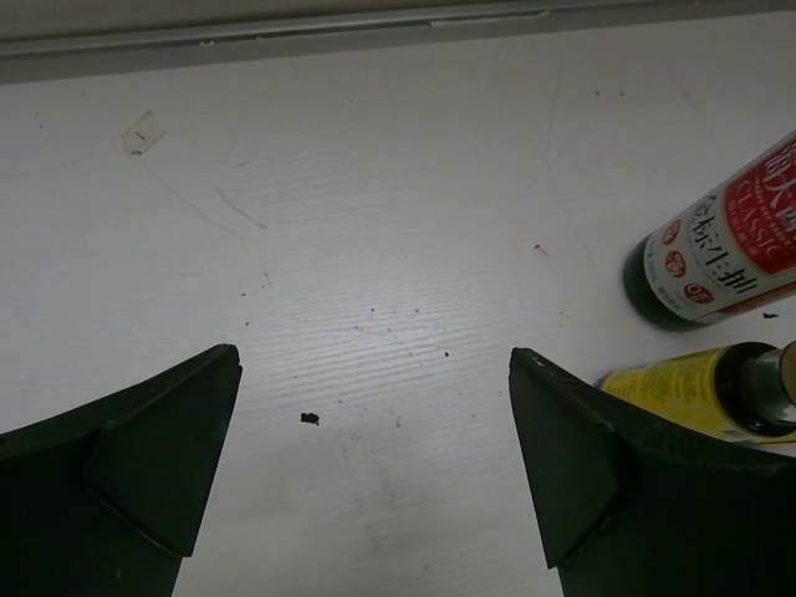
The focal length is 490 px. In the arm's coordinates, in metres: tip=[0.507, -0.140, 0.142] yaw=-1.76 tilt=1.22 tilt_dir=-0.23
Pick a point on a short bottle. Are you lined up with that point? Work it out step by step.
Short bottle: pixel (728, 392)
Spot straight below the gripper: (357, 409)
Offset right in the picture ~ 0.137 m
Offset up in the picture ~ -0.005 m, ignoring height (the point only appears above the landing spot because of the viewpoint)
Picture right, in the arm's axes = (cos(yaw), sin(yaw)) = (cos(-1.76), sin(-1.76)) = (-0.188, -0.982)
Picture up, in the arm's axes = (-sin(yaw), cos(yaw)) = (0.982, -0.188)
Move = offset right * picture right + offset up * picture up = 0.137 * (-0.188, -0.982) + (-0.005) * (0.982, -0.188) = (-0.031, -0.134) m
Target = tip + move = (0.507, -0.140) + (-0.031, -0.134) = (0.476, -0.274) m
Length of the move = sqrt((-0.031)**2 + (-0.134)**2) = 0.138 m
Lined up (within 0.02 m)? 0.138 >= 0.02, so no
